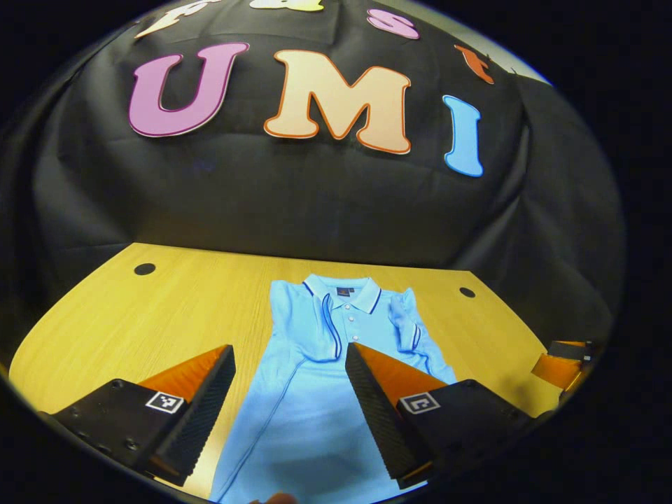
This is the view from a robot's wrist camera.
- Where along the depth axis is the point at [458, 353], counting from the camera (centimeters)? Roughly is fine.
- 31 centimeters
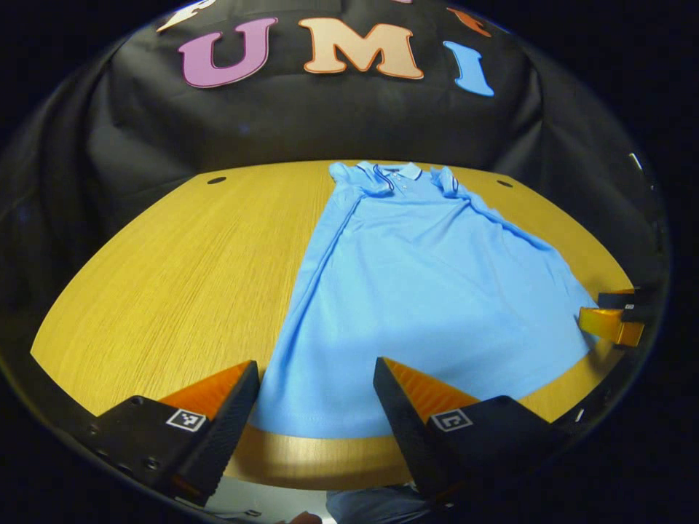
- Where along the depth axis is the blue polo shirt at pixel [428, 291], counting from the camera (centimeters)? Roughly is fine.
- 20 centimeters
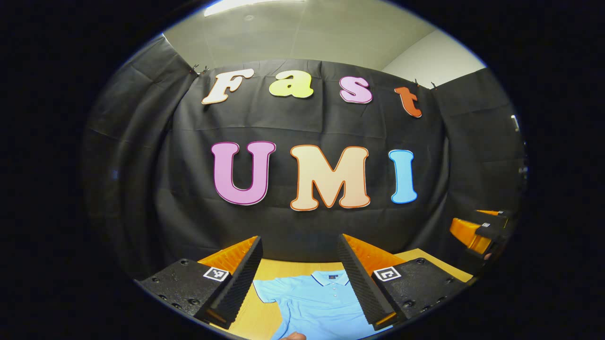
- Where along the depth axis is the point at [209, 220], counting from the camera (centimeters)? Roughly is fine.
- 57 centimeters
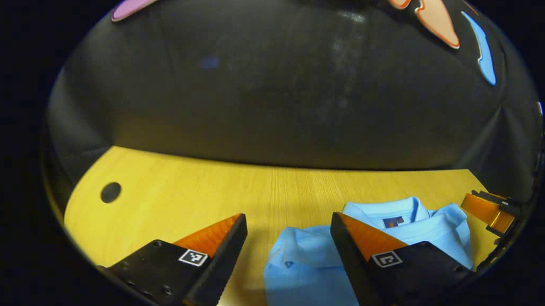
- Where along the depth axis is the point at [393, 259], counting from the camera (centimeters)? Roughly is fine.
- 5 centimeters
